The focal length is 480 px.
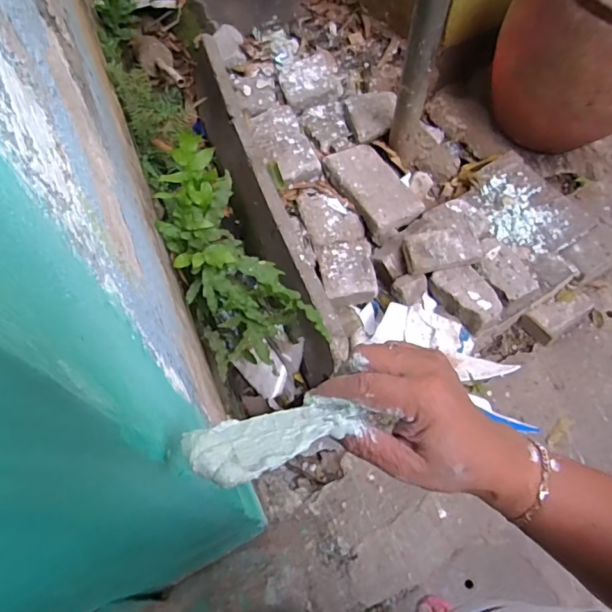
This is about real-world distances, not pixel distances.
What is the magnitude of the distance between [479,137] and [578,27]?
61.8 centimetres

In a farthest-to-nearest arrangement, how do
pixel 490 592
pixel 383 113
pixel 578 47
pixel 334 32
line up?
pixel 334 32 > pixel 383 113 > pixel 578 47 > pixel 490 592

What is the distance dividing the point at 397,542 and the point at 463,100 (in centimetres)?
165.5

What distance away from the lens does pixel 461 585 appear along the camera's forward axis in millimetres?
1207

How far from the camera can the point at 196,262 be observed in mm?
1176

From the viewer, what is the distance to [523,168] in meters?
1.791

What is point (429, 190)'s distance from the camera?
5.682 ft

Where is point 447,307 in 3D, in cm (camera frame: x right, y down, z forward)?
(42.2, -0.8, 144.1)

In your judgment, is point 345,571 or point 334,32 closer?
point 345,571

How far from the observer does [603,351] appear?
1567 mm

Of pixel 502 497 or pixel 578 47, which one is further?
pixel 578 47

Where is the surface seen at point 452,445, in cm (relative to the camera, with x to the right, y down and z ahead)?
(9.1, 8.3, 31.2)

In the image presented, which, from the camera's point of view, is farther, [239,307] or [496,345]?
[496,345]

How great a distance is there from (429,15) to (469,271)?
74.0 cm

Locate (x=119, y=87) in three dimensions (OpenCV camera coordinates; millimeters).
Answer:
(-678, -804, 1657)

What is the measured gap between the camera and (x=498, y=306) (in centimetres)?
139.7

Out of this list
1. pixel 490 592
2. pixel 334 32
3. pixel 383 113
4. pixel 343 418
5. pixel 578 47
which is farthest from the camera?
pixel 334 32

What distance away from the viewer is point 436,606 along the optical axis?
1.184 metres

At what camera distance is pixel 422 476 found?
1.045 ft

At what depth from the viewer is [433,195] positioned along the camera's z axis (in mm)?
1750

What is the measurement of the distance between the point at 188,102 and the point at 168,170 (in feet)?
1.981

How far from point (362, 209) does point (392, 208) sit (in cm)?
10.6

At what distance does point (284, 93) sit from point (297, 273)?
833mm
